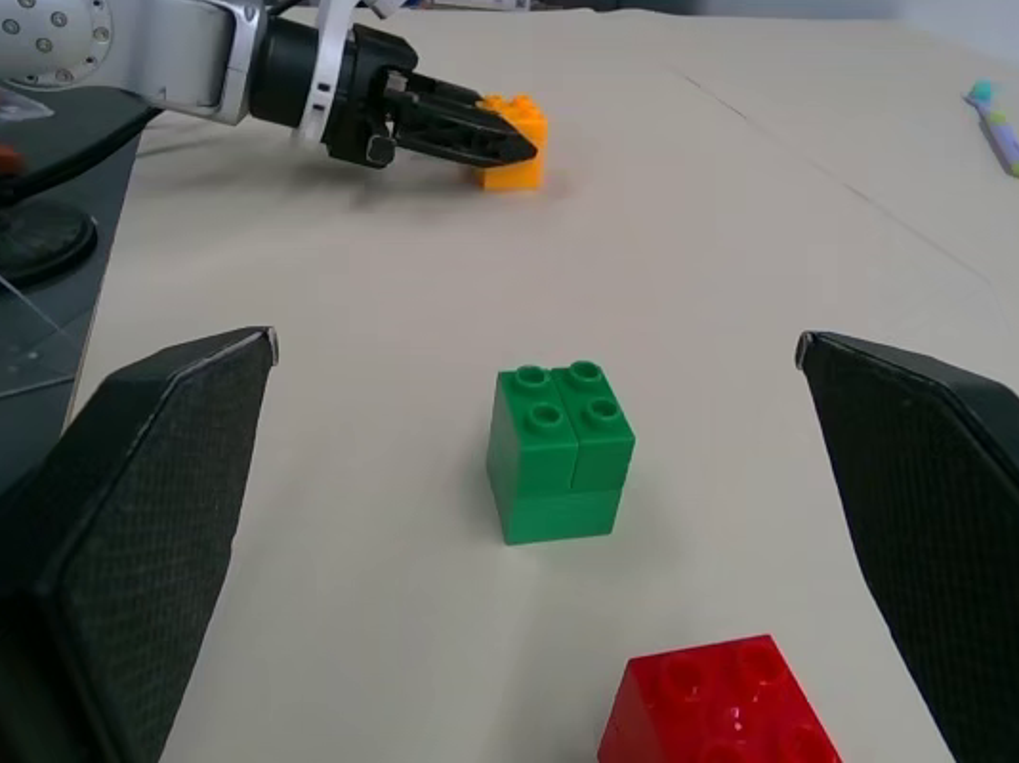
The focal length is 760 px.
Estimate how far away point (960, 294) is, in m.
0.353
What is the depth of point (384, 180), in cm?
39.6
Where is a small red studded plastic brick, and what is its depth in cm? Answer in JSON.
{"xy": [712, 704], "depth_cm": 13.9}
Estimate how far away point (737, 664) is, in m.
0.146
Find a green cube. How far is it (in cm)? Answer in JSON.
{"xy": [598, 418], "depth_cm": 19.8}
